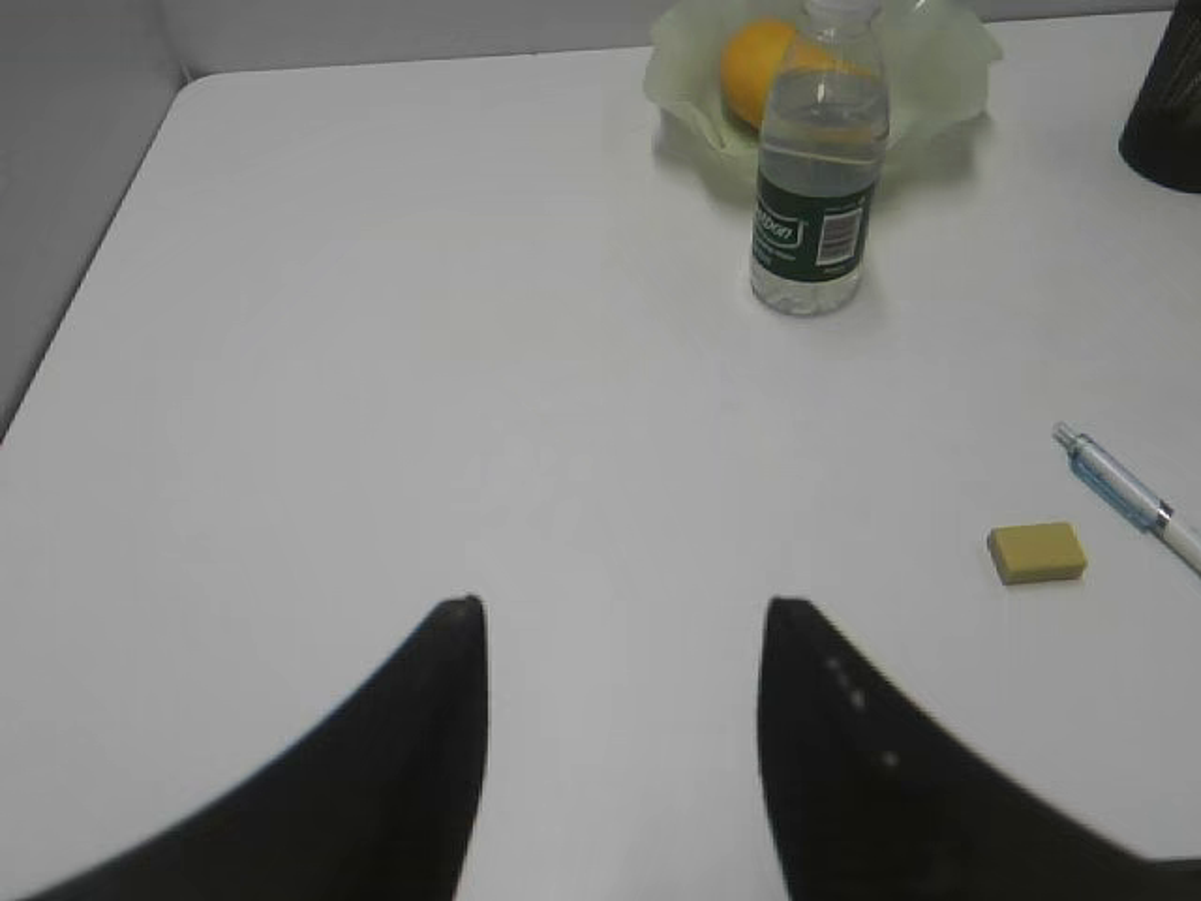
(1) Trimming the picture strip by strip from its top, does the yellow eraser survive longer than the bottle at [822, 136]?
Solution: yes
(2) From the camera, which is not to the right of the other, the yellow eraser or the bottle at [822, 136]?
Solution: the bottle
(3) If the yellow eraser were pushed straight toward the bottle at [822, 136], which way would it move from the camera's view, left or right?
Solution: left
